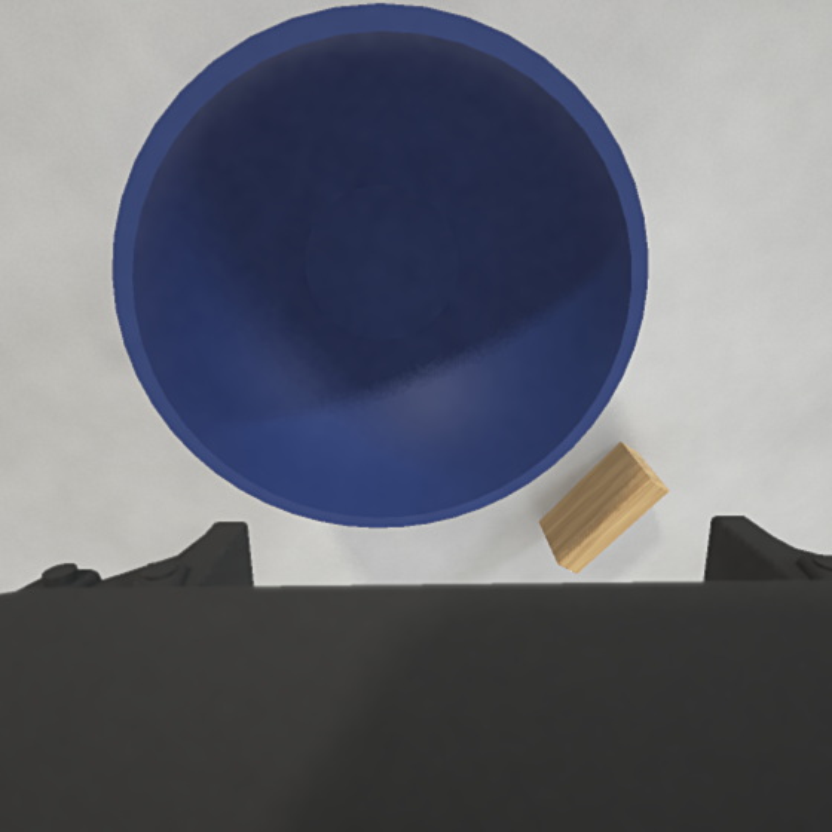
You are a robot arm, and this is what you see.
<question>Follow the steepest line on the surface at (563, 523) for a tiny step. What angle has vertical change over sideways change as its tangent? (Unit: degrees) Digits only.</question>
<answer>90</answer>
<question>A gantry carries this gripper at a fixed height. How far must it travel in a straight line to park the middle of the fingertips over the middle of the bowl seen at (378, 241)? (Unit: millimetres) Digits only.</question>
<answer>26</answer>
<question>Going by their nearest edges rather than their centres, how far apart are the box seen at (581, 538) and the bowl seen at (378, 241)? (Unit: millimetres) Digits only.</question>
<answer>77</answer>
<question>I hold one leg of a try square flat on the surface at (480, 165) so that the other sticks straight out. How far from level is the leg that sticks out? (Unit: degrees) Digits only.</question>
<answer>45</answer>
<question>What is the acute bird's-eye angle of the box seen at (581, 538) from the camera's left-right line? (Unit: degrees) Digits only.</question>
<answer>54</answer>
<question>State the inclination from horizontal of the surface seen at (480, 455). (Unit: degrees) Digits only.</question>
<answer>80</answer>
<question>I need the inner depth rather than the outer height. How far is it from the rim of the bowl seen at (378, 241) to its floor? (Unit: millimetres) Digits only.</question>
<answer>68</answer>
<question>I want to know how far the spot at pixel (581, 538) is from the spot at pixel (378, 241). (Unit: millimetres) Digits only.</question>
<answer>163</answer>
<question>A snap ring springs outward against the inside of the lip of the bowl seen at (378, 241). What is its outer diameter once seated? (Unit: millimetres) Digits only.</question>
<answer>134</answer>
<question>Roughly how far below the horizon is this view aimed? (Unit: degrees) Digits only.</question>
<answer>59</answer>
